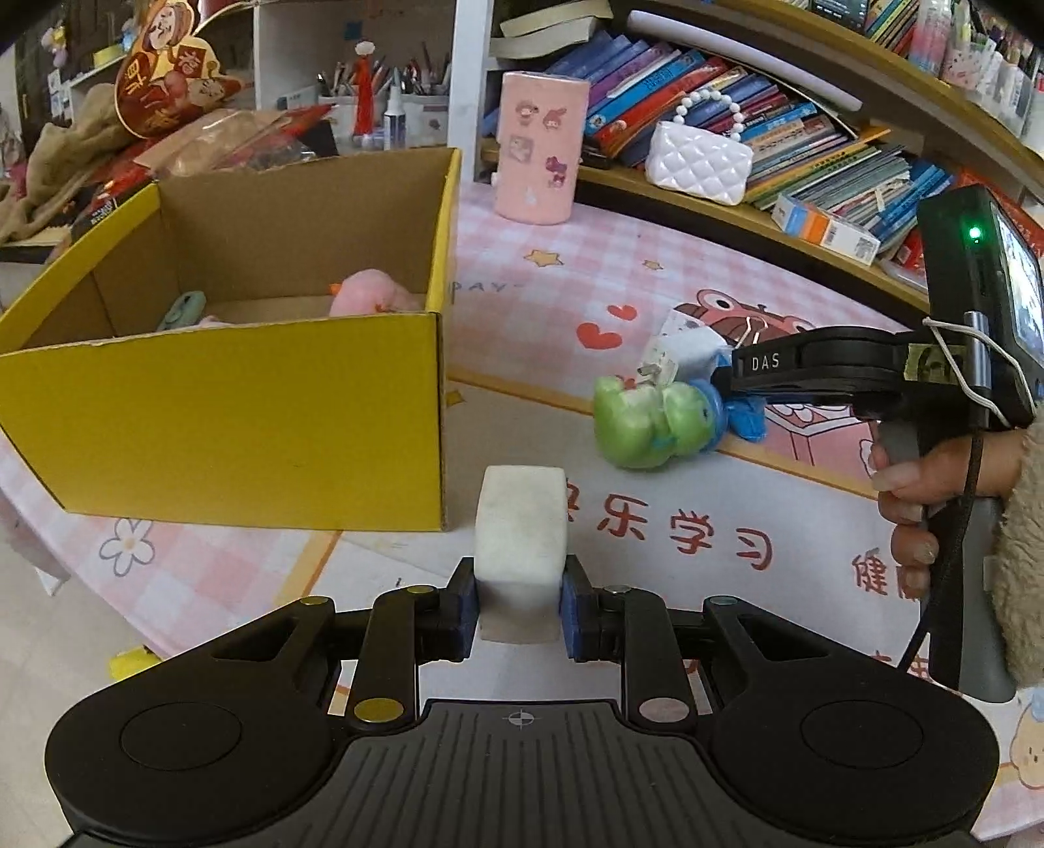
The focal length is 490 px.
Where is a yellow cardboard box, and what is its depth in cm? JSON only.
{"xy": [261, 418], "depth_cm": 15.7}
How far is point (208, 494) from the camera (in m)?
0.187
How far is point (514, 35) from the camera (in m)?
0.448
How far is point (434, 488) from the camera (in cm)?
19.9
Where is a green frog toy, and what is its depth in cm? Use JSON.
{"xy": [653, 421], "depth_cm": 23.9}
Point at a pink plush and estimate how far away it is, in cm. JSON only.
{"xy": [372, 294], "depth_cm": 26.8}
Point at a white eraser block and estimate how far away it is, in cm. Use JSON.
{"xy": [521, 529], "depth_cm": 13.9}
